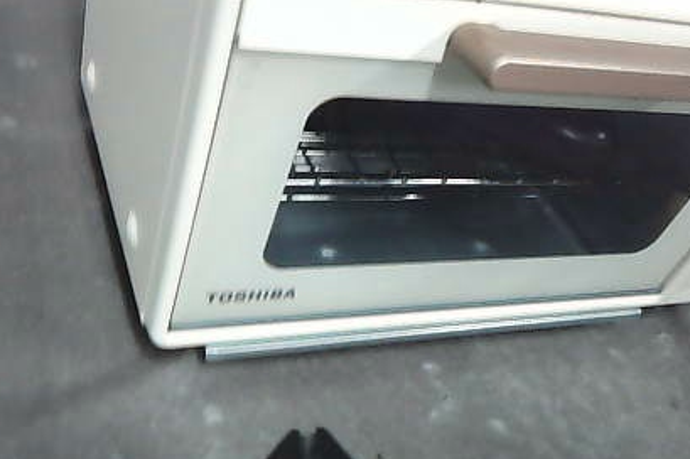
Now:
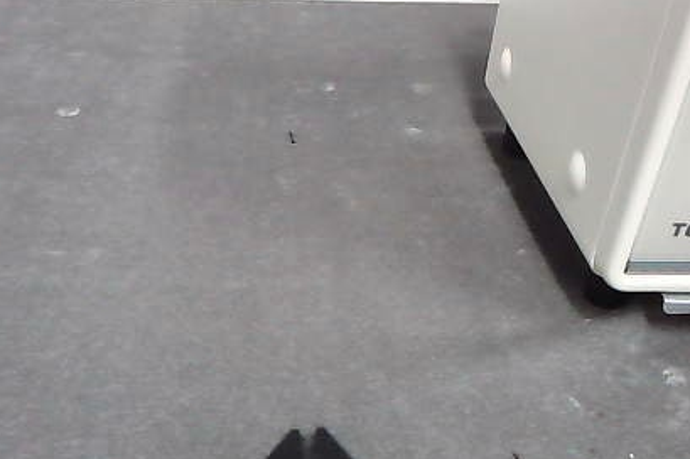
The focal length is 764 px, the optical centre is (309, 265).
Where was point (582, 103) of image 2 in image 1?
[136, 165]
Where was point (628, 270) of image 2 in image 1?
[171, 330]
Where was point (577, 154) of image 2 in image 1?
[133, 215]
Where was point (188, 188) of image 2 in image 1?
out of view
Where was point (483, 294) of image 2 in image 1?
[49, 339]
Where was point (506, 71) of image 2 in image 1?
[91, 86]
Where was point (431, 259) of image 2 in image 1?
[0, 297]
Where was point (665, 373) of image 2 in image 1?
[205, 413]
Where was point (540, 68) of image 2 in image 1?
[113, 103]
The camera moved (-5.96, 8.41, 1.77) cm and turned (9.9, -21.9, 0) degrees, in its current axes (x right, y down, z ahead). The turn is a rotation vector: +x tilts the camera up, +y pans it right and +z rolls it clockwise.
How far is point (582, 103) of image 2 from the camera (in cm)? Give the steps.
Same point in image 1: (136, 165)
Lens distortion: small
Without the rotation = (136, 165) rotated by (-9.9, 21.9, 0) degrees = (433, 300)
Shift in y = 300 − 103 = 197 px
Pixels from centre = 300 − 265 = 35 px
Depth = (focal length × move down − pixels from centre × move ahead) / shift = (764 × 8.41 − 35 × 1.77) / 197 = (6425.24 − 61.95) / 197 = 6363.29 / 197 = 32.3 cm
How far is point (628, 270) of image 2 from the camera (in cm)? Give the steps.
Same point in image 1: (171, 330)
Lens distortion: small
Without the rotation = (171, 330) rotated by (-9.9, 21.9, 0) degrees = (468, 469)
Shift in y = 469 − 270 = 199 px
Pixels from centre = 469 − 265 = 204 px
Depth = (focal length × move down − pixels from centre × move ahead) / shift = (764 × 8.41 − 204 × 1.77) / 199 = (6425.24 − 361.08) / 199 = 6064.16 / 199 = 30.5 cm
